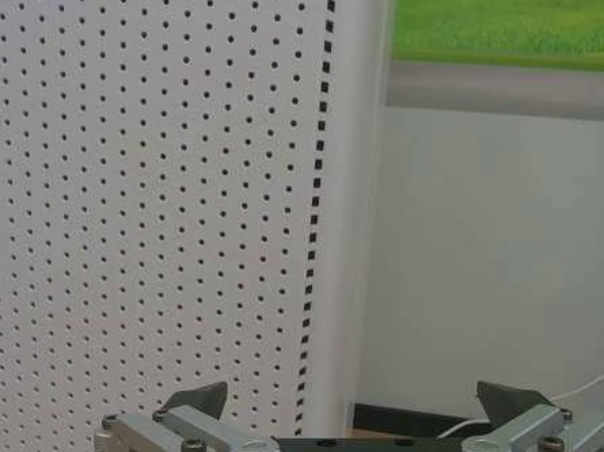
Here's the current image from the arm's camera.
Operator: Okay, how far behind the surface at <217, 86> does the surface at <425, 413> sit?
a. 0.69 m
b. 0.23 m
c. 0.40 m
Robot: a
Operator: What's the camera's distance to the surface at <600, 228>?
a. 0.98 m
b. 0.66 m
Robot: a
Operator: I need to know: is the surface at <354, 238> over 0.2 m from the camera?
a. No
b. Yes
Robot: b
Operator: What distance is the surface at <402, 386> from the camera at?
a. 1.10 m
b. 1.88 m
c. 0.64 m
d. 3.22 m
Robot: a
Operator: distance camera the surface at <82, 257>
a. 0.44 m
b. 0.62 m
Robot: a
